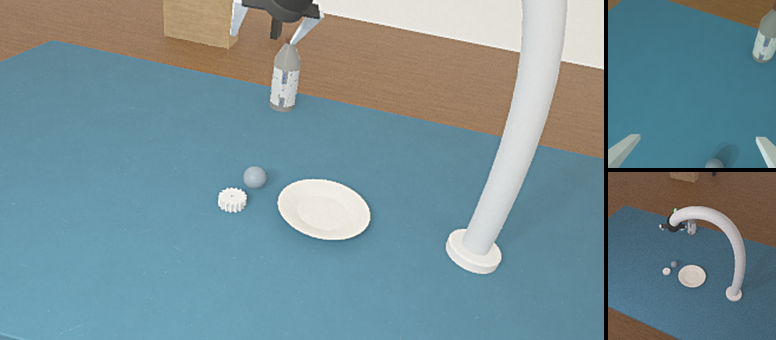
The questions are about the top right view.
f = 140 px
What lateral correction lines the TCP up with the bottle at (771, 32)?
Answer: Right by 6.2 inches.
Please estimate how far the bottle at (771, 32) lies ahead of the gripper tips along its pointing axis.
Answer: 10.3 inches.
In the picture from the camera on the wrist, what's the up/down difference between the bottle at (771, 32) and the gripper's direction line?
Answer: Up by 4.8 inches.
